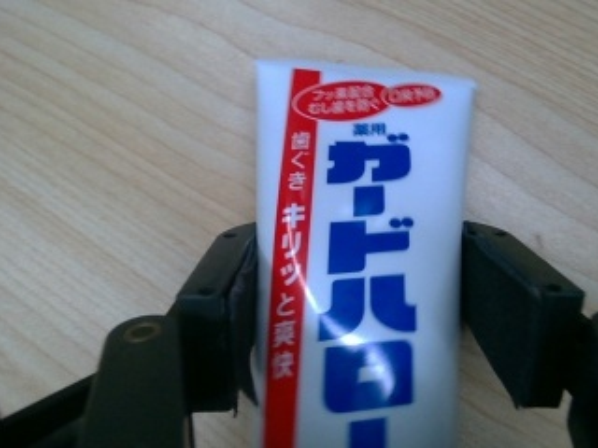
Input: Tell me the distance between the camera and the point at (x=66, y=376).
Output: 4.4 inches.
Input: So how far away from us is the toothpaste tube at (x=363, y=232) in this picture?
Output: 3.2 inches.
Input: What's the z-distance of the point at (x=516, y=193) from the camera?
Output: 4.4 inches.
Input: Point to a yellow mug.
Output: No yellow mug visible.
